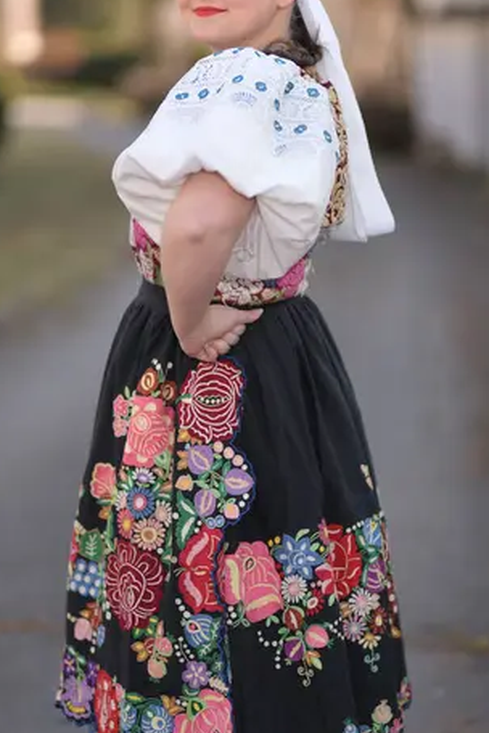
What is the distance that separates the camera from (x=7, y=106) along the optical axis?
1948cm

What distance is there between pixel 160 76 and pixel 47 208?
1797cm

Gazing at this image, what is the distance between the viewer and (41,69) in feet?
187

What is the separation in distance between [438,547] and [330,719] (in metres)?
2.49

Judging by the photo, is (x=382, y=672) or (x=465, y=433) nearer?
(x=382, y=672)

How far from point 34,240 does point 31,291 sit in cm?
309

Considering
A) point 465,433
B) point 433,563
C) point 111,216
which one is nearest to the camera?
point 433,563

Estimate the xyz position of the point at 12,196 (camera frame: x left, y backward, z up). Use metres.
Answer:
(2.46, -17.74, 1.80)

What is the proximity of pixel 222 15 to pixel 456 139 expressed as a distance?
57.4ft

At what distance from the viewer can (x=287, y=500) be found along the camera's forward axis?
9.28 feet

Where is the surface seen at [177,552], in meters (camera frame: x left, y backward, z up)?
(0.11, -2.83, -0.31)

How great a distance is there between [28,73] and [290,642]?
5636 cm

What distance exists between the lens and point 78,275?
37.8 ft

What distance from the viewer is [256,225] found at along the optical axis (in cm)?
275

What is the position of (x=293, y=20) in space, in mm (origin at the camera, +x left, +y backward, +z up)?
(-86, -2947, 610)

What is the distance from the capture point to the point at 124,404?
2933 millimetres

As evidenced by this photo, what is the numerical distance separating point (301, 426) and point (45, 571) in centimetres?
238

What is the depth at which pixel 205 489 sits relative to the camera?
2.82m

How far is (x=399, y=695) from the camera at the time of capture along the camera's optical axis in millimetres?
3061

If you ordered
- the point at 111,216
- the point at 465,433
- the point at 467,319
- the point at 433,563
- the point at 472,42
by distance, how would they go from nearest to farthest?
1. the point at 433,563
2. the point at 465,433
3. the point at 467,319
4. the point at 111,216
5. the point at 472,42

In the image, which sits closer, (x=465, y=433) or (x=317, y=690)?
(x=317, y=690)

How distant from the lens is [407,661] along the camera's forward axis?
14.3ft

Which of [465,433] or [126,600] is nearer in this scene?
[126,600]
